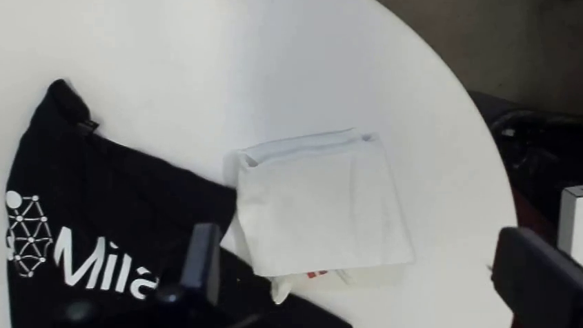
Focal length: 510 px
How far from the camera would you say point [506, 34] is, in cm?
125.8 cm
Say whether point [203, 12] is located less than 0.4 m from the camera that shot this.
no
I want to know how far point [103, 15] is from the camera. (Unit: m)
0.502 m
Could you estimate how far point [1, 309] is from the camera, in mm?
606 mm
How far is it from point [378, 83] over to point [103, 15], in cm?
28.9 cm
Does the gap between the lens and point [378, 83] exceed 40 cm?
yes
